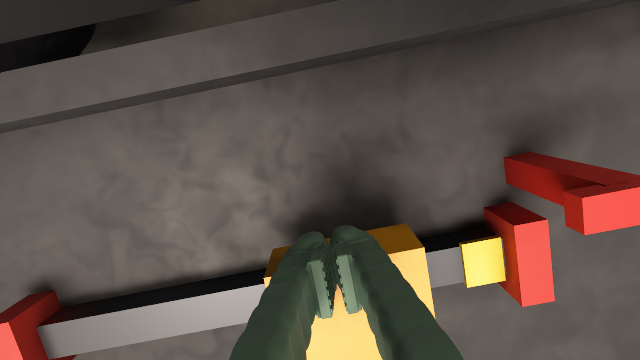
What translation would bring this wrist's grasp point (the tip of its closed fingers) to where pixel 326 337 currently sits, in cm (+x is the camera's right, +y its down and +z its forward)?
(-0.4, 5.3, 1.9)

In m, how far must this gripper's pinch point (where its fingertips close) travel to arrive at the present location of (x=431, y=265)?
0.10

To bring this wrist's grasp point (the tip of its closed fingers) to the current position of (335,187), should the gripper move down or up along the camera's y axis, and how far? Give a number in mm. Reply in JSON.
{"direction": "up", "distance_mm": 45}

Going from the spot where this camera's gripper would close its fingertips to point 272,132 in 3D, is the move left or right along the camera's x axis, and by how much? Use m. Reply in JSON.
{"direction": "left", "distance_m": 0.046}

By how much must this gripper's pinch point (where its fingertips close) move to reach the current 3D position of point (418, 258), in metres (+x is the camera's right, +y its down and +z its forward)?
(0.054, -0.001, 0.008)

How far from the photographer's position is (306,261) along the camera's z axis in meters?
0.20

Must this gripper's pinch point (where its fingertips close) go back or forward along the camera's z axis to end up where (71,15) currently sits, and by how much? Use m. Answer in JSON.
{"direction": "back", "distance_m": 0.038}

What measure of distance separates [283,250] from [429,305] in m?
0.11

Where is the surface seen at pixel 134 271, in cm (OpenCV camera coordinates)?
(-16.1, 7.9, 32.2)

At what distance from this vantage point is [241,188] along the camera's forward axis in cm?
30.9

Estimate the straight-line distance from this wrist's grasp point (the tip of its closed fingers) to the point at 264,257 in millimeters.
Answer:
109

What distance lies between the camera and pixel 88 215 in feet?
1.02

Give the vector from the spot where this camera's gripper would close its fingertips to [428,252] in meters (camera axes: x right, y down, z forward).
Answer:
(0.076, 0.005, 0.061)

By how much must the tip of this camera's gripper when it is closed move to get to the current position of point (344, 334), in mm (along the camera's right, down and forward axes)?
(8, 51, 19)

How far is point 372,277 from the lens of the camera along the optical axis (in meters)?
0.16

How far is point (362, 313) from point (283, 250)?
7.4 centimetres

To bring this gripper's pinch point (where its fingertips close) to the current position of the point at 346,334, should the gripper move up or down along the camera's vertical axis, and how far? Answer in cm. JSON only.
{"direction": "down", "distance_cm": 5.1}

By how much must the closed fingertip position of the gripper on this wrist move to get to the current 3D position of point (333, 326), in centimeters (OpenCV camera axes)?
(0.1, 4.5, 1.7)

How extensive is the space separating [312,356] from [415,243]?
0.336 feet

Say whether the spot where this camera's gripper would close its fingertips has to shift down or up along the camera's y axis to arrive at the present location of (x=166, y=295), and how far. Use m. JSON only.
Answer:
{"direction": "down", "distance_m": 0.044}
